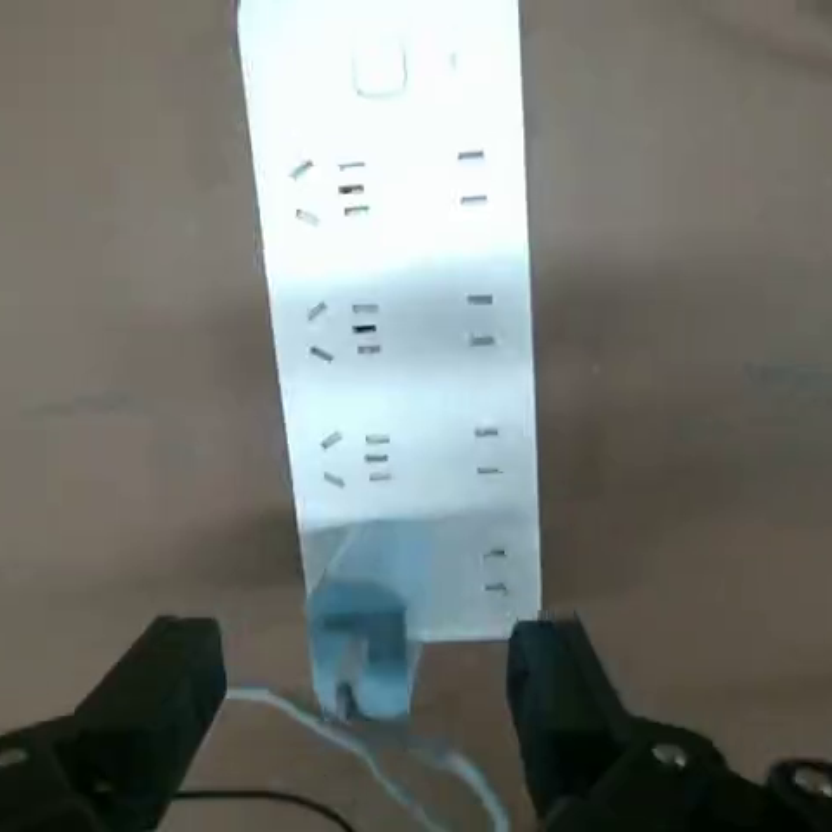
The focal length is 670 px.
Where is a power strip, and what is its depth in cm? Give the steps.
Position in the image: (385, 103)
Edge pixels: (273, 323), (531, 312)
Span in the image = sqrt((531 - 273)**2 + (323 - 312)**2) = 258 px
Actual span ~ 8.0 cm
Depth = focal length * actual span / span in the image = 670 * 8.0 / 258 = 20.8 cm
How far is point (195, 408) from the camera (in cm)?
23.9
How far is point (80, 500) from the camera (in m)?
0.249
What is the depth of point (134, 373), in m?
0.237
